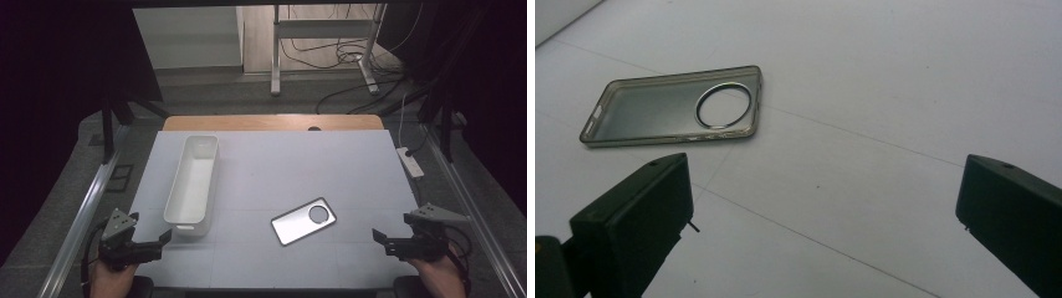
1. I want to know how far point (757, 224) is from the phone case at (672, 107). Use centimeters. Tell me briefly.
It's about 15.2 cm.
2. Camera-to-phone case at (672, 107) range (centimeters)? Tell me briefly.
The depth is 26.6 cm.
3. whether point (854, 31) is farther from the viewer than point (910, 111)
Answer yes or no.
yes
4. Measure point (1010, 113) to point (965, 131), straight line. Use centimeters. Tell me briefly.
It's about 4.3 cm.
5. what's the real distance point (910, 111) to point (854, 31)
Use centimeters. Tell me briefly.
Straight line: 12.2 cm.
6. what depth is point (965, 131) at
Use centimeters. Tell me briefly.
Around 21.6 cm.
7. Guess how far point (757, 224) is from the lens. Use centimeters. Tell me briefly.
19.6 cm or so.
8. For this image, determine the depth of point (925, 41). Use centimeters. Tell me briefly.
Its depth is about 27.8 cm.
